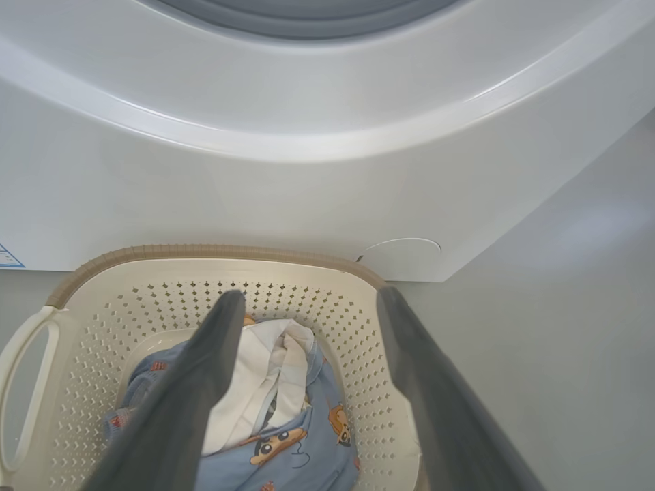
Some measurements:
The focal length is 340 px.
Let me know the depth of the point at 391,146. About 0.252 metres.
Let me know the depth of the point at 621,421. About 0.470 metres.
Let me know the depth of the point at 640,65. About 0.209 metres.
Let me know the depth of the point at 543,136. About 0.258 metres.
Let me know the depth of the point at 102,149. About 0.216 metres.
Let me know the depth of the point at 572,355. About 0.508 metres.
